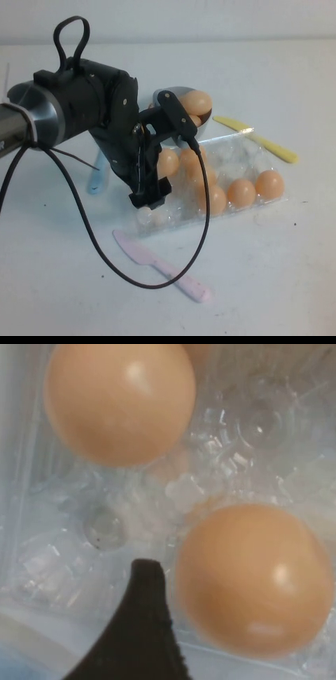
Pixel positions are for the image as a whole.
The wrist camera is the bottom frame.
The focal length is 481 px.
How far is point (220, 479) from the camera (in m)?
0.177
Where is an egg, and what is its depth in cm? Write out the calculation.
Pixel: (254, 578)
Opposite edges: (176, 580), (334, 580)
Size in pixels = 334 - 176 = 158 px
Real size ≈ 4.5 cm
Depth = focal length * real size / size in pixels = 481 * 4.5 / 158 = 13.7 cm
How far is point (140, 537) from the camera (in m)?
0.189
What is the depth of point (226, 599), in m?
0.132
